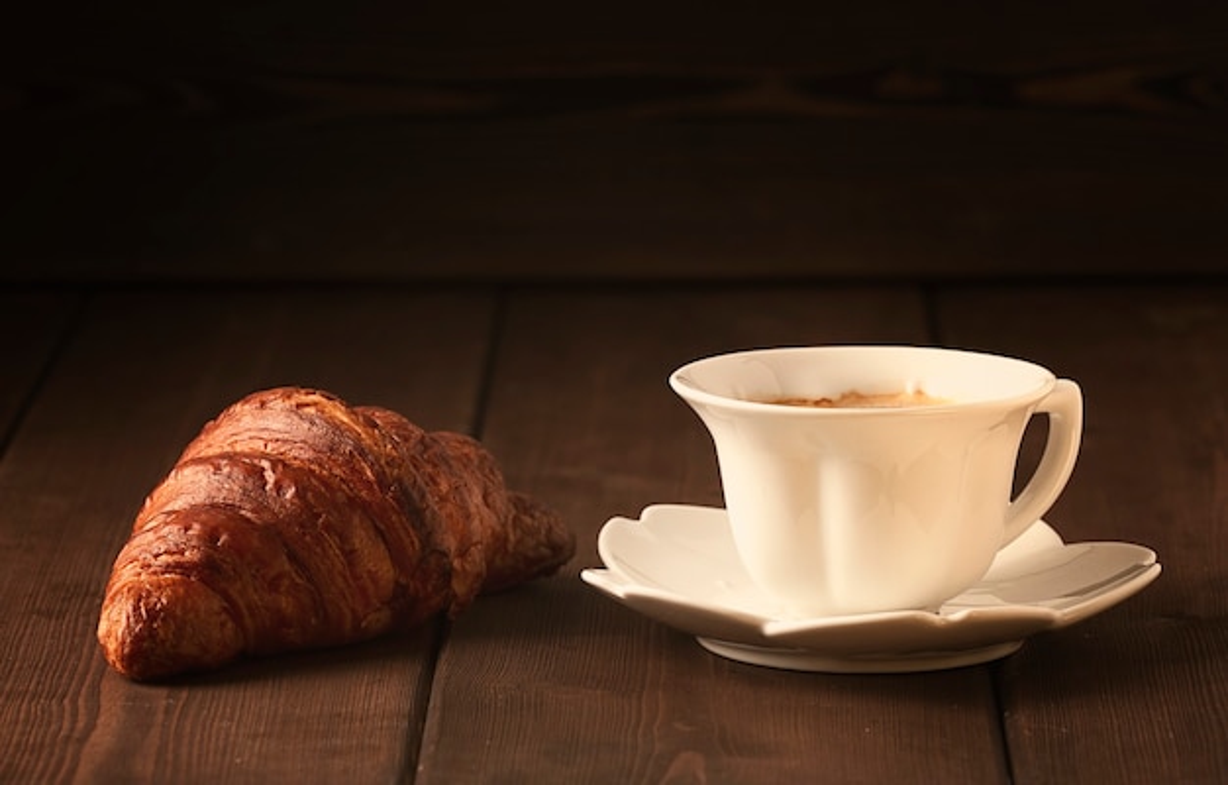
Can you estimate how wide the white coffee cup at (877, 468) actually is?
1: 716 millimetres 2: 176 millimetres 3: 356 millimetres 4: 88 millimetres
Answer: 4
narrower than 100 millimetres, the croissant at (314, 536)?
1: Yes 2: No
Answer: 1
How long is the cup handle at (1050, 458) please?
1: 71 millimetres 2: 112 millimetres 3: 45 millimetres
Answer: 3
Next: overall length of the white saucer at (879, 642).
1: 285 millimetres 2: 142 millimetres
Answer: 2
